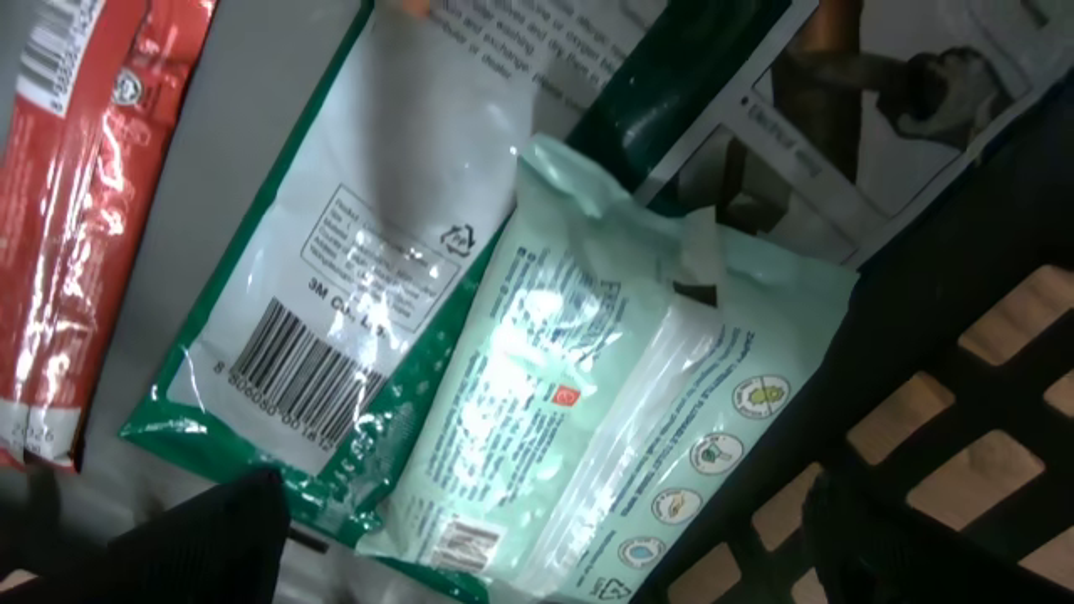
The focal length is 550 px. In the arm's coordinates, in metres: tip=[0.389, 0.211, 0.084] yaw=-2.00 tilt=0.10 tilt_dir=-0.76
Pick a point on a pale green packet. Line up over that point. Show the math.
Pale green packet: pixel (621, 369)
Where the gripper would land: (533, 406)
Offset right in the image ≈ 0.018 m
Offset up in the image ≈ 0.011 m
Image right, in the arm's axes = (cos(yaw), sin(yaw)) = (cos(-2.00), sin(-2.00)) = (-0.416, -0.909)
Image up, in the arm's axes = (-sin(yaw), cos(yaw)) = (0.909, -0.416)
Move = offset right * image right + offset up * image up = 0.018 * (-0.416, -0.909) + 0.011 * (0.909, -0.416) = (0.003, -0.021) m
New position = tip + move = (0.389, 0.211) + (0.003, -0.021) = (0.392, 0.190) m
Distance to move = sqrt(0.003^2 + (-0.021)^2) = 0.021 m
Already lined up (within 0.02 m)? 0.021 >= 0.02, so no
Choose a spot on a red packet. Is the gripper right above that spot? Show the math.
Red packet: pixel (84, 185)
Where the gripper would land: (533, 406)
Offset right in the image ≈ -0.107 m
Offset up in the image ≈ 0.046 m
Image right, in the arm's axes = (cos(yaw), sin(yaw)) = (cos(-2.00), sin(-2.00)) = (-0.416, -0.909)
Image up, in the arm's axes = (-sin(yaw), cos(yaw)) = (0.909, -0.416)
Move = offset right * image right + offset up * image up = -0.107 * (-0.416, -0.909) + 0.046 * (0.909, -0.416) = (0.086, 0.078) m
New position = tip + move = (0.389, 0.211) + (0.086, 0.078) = (0.475, 0.289) m
Distance to move = sqrt(0.086^2 + 0.078^2) = 0.116 m
Lined up (within 0.02 m)? 0.116 >= 0.02, so no
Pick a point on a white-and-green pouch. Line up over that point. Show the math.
White-and-green pouch: pixel (336, 252)
Where the gripper would land: (533, 406)
Offset right in the image ≈ -0.049 m
Offset up in the image ≈ 0.029 m
Image right, in the arm's axes = (cos(yaw), sin(yaw)) = (cos(-2.00), sin(-2.00)) = (-0.416, -0.909)
Image up, in the arm's axes = (-sin(yaw), cos(yaw)) = (0.909, -0.416)
Move = offset right * image right + offset up * image up = -0.049 * (-0.416, -0.909) + 0.029 * (0.909, -0.416) = (0.047, 0.032) m
New position = tip + move = (0.389, 0.211) + (0.047, 0.032) = (0.436, 0.243) m
Distance to move = sqrt(0.047^2 + 0.032^2) = 0.057 m
Already lined up (within 0.02 m)? 0.057 >= 0.02, so no
